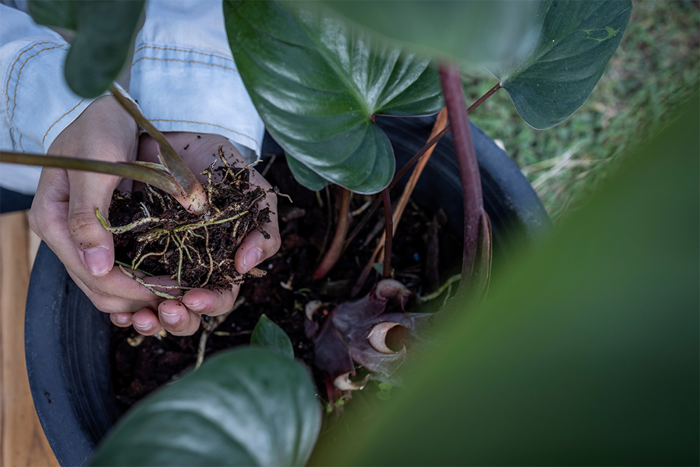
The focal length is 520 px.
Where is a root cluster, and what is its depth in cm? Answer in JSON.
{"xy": [188, 232], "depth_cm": 28.3}
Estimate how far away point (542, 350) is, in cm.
12.2
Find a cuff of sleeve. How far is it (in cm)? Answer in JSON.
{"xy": [195, 95], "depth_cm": 33.9}
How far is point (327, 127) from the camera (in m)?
0.232
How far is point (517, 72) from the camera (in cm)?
25.8
